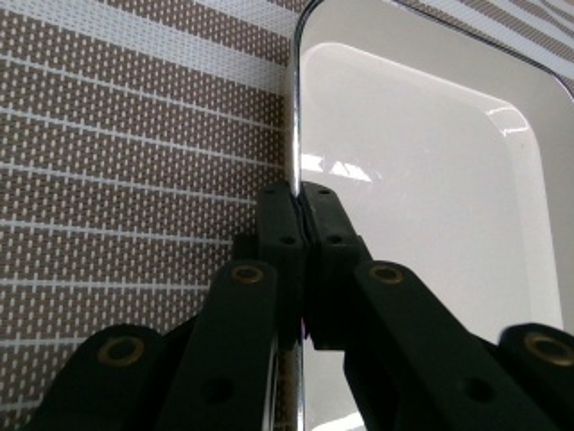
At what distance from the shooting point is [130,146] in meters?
0.098

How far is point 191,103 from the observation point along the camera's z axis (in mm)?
109

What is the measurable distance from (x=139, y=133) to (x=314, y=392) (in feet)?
0.269

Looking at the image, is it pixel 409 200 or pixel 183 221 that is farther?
pixel 409 200

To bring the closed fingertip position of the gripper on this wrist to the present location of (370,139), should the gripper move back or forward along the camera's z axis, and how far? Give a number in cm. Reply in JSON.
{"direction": "forward", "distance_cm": 3.1}

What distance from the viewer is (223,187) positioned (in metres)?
0.111

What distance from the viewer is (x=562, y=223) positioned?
0.635 ft

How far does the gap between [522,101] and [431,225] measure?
8.7 cm

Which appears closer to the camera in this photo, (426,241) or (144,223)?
(144,223)

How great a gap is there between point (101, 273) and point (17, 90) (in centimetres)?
4.6

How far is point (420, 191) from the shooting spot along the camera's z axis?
15.6 centimetres

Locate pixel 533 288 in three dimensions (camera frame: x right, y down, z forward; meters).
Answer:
(0.115, 0.034, 0.187)

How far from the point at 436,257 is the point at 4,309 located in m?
0.141

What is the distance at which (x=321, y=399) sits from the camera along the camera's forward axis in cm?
10.4

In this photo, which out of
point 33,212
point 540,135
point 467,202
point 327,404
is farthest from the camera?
point 540,135

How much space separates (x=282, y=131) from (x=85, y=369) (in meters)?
0.093

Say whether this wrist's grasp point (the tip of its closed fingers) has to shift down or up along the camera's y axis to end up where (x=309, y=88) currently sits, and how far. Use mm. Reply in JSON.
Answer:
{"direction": "up", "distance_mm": 43}

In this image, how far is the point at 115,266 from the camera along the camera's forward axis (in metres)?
0.091

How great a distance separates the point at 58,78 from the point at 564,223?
0.712 ft

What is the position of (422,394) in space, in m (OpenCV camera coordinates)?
(0.018, 0.023, 0.051)

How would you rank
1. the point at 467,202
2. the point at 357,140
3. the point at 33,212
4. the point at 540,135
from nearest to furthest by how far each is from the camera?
the point at 33,212
the point at 357,140
the point at 467,202
the point at 540,135

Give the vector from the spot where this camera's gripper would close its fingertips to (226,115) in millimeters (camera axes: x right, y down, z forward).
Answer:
(-22, -32, 4)

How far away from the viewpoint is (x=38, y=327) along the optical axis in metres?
0.081

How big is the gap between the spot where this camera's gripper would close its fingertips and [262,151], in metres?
0.026

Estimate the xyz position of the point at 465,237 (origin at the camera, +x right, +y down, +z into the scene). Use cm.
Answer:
(7.5, 0.9, 16.8)

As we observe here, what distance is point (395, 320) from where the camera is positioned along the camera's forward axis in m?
0.062

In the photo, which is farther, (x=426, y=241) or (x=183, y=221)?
(x=426, y=241)
